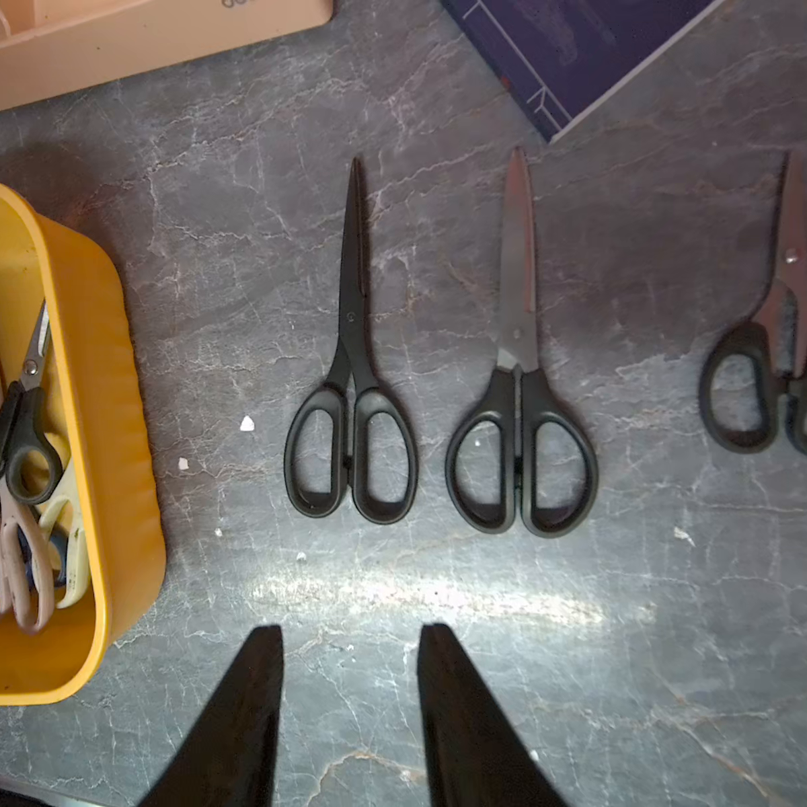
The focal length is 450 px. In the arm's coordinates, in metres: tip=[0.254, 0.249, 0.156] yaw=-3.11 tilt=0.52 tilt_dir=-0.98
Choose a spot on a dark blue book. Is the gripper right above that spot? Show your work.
Dark blue book: at (564, 52)
Where the gripper would land: (428, 495)
Offset right in the image ≈ 0.059 m
Offset up in the image ≈ 0.191 m
Image right, in the arm's axes = (cos(yaw), sin(yaw)) = (cos(-3.11), sin(-3.11)) = (-1.000, -0.032)
Image up, in the arm's axes = (-sin(yaw), cos(yaw)) = (0.032, -1.000)
Move = offset right · image right + offset up · image up = 0.059 · (-1.000, -0.032) + 0.191 · (0.032, -1.000) = (-0.053, -0.193) m
New position = tip + move = (0.254, 0.249) + (-0.053, -0.193) = (0.201, 0.056) m
Length of the move = √((-0.053)² + (-0.193)²) = 0.200 m
Lined up (within 0.02 m)? 0.200 ≥ 0.02, so no
